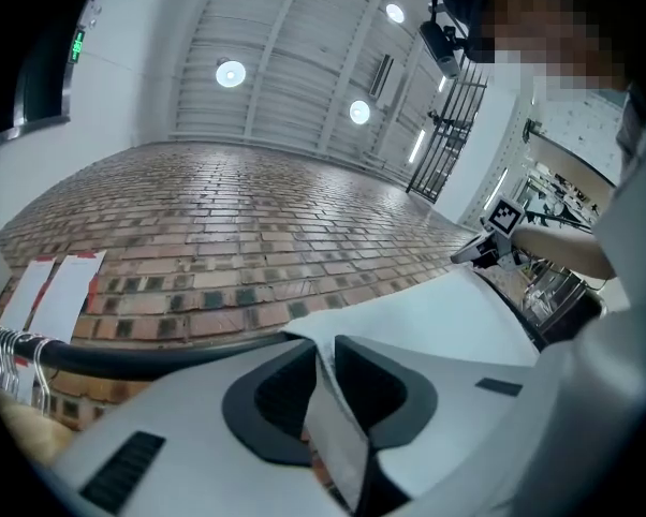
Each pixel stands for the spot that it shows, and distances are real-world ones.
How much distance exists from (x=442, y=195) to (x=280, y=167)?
323.5 cm

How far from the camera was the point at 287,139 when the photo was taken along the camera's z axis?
3.447m

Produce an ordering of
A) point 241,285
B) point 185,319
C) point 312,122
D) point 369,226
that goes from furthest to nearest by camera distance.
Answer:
1. point 312,122
2. point 369,226
3. point 241,285
4. point 185,319

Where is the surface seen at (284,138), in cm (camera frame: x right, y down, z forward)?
(-95.1, -297.4, 341.3)

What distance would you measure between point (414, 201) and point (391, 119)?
3.324m

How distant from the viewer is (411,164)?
197.21 inches

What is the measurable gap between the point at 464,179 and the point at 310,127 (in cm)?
374.4

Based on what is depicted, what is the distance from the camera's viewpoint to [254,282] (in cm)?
39.1

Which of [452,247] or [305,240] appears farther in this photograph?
[452,247]

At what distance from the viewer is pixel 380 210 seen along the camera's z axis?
1.298 metres

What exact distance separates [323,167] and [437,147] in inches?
109.00

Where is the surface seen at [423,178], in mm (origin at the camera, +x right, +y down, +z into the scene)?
(2405, -1907, 3267)

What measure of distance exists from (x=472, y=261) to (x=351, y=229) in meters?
0.578

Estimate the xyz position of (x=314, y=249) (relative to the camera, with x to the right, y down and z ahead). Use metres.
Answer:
(-0.029, -0.033, 0.579)

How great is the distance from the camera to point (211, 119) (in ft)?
7.764

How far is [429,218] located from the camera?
6.259 feet

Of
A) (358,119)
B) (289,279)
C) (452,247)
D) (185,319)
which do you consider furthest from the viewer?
(358,119)

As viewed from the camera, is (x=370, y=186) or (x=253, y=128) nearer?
(x=370, y=186)

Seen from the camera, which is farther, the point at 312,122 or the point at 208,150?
the point at 312,122

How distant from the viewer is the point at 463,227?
278.6cm

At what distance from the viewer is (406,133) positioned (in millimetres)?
4329

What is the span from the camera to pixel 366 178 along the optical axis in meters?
2.991

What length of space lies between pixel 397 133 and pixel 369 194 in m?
4.659
